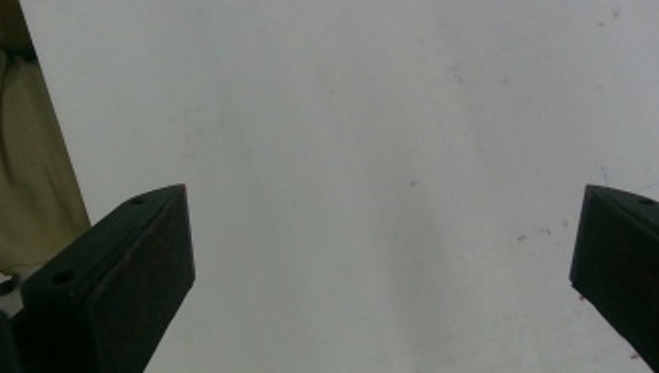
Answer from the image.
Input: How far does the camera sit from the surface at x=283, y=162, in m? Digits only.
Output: 0.222
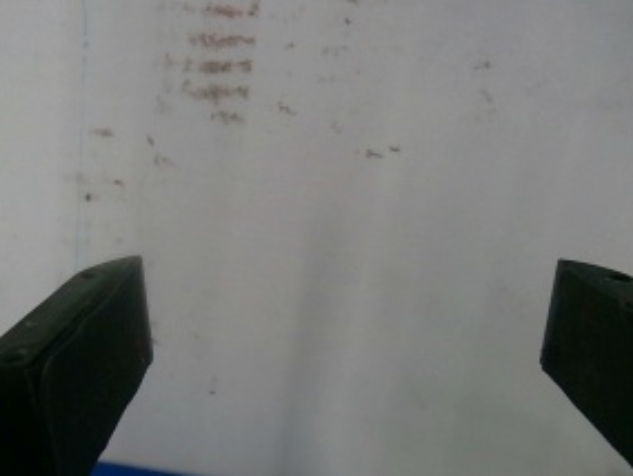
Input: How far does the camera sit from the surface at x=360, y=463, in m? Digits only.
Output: 0.252
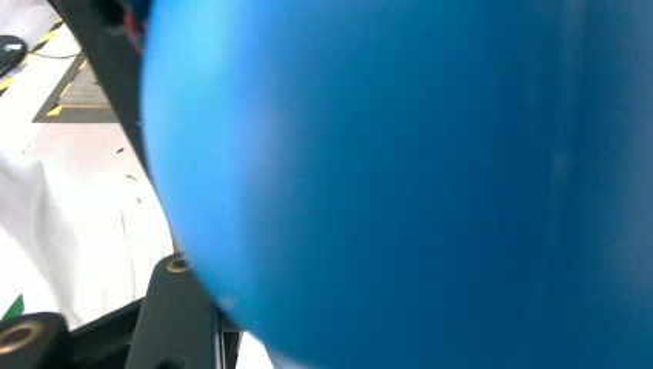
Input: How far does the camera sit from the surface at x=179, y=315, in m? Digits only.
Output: 0.069
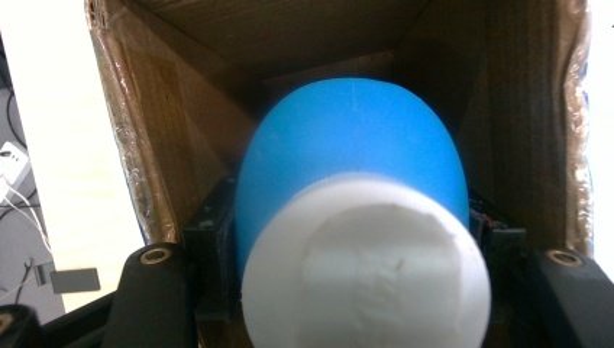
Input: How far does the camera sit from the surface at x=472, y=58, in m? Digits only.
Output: 0.098
